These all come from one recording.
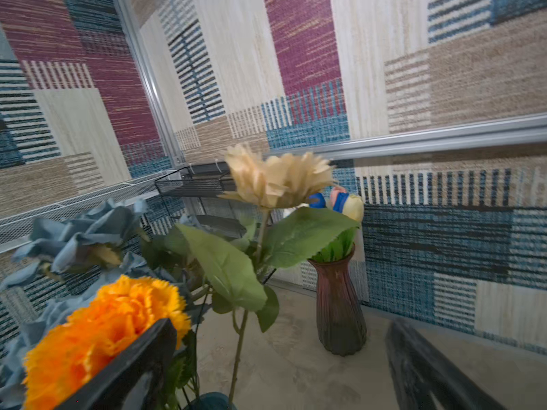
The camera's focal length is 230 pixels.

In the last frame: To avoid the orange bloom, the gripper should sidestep right.
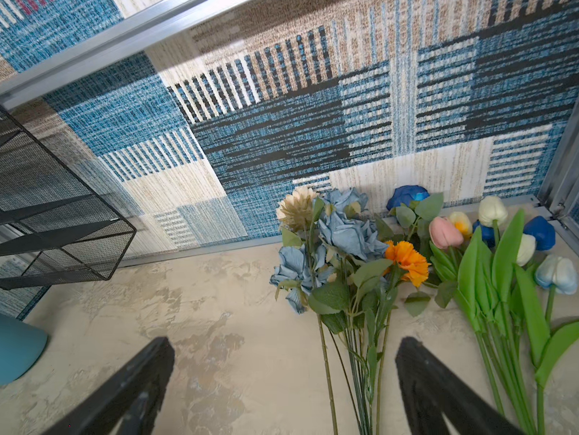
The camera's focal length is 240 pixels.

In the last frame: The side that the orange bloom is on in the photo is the right.
